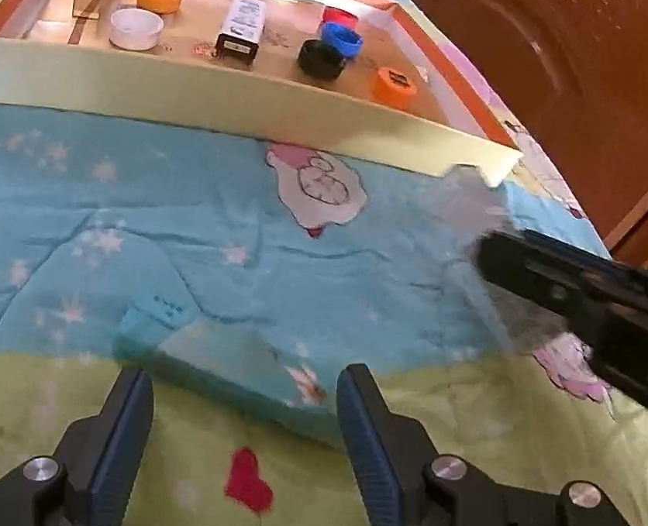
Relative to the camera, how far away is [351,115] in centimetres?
22.2

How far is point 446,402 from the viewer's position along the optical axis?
6.61 inches

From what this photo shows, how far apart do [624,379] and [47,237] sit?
0.574ft

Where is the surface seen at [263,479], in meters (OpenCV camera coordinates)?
(-0.015, 0.061, 0.124)

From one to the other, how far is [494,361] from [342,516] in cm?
9.9

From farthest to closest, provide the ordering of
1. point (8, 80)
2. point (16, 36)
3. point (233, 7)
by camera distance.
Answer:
1. point (233, 7)
2. point (16, 36)
3. point (8, 80)

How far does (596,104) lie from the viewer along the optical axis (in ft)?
1.947

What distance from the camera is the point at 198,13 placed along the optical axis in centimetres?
28.1

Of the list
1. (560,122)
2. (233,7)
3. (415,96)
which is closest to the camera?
(233,7)

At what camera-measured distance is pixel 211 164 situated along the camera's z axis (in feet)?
0.639

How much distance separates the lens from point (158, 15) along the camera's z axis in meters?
0.259

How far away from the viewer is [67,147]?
166 mm

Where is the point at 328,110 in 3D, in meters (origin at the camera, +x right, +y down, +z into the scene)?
(0.003, -0.071, 0.216)

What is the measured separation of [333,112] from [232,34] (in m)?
0.089

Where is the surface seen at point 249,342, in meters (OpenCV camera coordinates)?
(-0.022, 0.024, 0.140)

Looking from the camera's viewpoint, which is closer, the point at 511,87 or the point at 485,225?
the point at 485,225

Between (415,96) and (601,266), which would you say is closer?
(601,266)

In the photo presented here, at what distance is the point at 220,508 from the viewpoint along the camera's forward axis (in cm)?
11.3

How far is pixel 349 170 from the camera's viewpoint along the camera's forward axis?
231 millimetres

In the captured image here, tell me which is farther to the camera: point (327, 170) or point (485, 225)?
point (327, 170)

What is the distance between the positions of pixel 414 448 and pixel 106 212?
12.9cm

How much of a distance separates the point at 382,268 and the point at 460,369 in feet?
0.173

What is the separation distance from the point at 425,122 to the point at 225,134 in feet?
0.334
